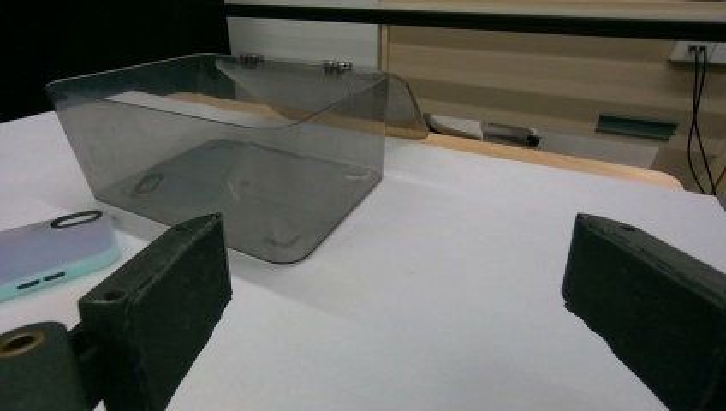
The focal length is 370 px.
Operator: distance from camera to the point at column 490, row 358?
(A) 54 mm
(B) 101 mm
(C) 192 mm
(D) 28 mm
Robot: C
Operator: distance from camera to the point at column 127, row 230?
(A) 287 mm
(B) 577 mm
Robot: A
Operator: distance from camera to the point at column 213, row 91?
(A) 1436 mm
(B) 225 mm
(C) 417 mm
(D) 774 mm
Robot: C
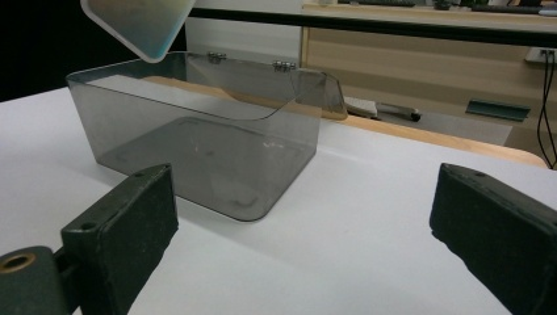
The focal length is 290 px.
Operator: distance from camera to the point at column 226, row 121?
(A) 112 mm
(B) 33 mm
(C) 61 mm
(D) 208 mm
Robot: D
Operator: distance from camera to the point at column 147, row 87?
(A) 171 mm
(B) 366 mm
Robot: B
Operator: distance from camera to the point at column 156, row 142?
(A) 416 mm
(B) 93 mm
(C) 252 mm
(D) 153 mm
Robot: C
